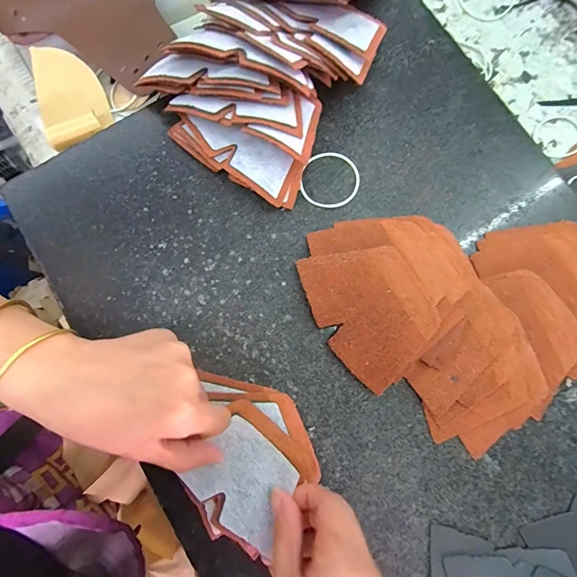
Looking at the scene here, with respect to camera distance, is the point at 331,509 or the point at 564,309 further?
the point at 564,309

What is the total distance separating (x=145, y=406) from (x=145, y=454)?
0.127 ft

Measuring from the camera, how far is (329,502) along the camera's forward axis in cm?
21.7

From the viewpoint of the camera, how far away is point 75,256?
11.37 inches

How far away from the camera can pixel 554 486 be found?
253 mm

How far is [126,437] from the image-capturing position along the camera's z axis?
20.5 cm

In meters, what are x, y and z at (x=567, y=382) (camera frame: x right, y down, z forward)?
(0.206, 0.069, 0.261)

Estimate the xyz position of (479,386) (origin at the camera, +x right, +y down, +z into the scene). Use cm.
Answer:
(13.6, 7.0, 25.4)

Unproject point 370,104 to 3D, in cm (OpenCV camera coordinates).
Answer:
(6.9, -15.6, 30.3)

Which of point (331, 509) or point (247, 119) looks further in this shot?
point (247, 119)

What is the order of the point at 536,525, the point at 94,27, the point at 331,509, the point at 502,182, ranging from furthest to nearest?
the point at 94,27 > the point at 502,182 > the point at 536,525 > the point at 331,509

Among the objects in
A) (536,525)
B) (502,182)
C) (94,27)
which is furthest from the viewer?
(94,27)

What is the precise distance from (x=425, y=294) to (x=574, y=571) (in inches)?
8.09

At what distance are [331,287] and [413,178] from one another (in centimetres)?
11.7

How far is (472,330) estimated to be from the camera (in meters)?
0.256

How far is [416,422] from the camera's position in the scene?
263 mm

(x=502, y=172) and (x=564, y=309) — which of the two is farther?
(x=502, y=172)

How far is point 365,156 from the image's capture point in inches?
11.68

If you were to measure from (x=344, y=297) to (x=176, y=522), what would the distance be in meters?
0.199

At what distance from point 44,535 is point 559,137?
0.497m

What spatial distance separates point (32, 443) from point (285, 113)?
381 mm

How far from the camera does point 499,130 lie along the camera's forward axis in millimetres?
294

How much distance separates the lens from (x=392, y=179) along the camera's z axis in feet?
0.961
